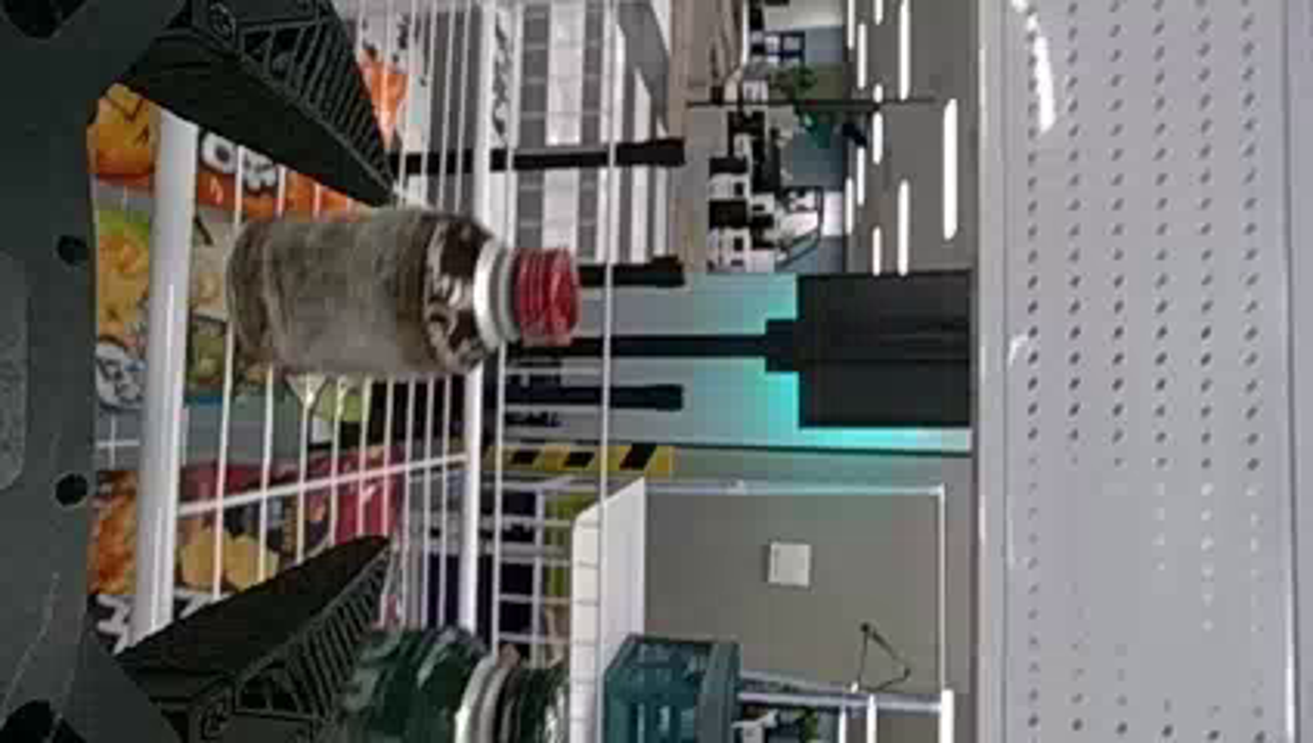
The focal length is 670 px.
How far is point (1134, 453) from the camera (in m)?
0.407
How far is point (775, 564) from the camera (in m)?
2.048
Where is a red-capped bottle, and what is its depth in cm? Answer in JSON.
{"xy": [348, 292], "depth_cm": 25.2}
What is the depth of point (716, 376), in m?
2.159
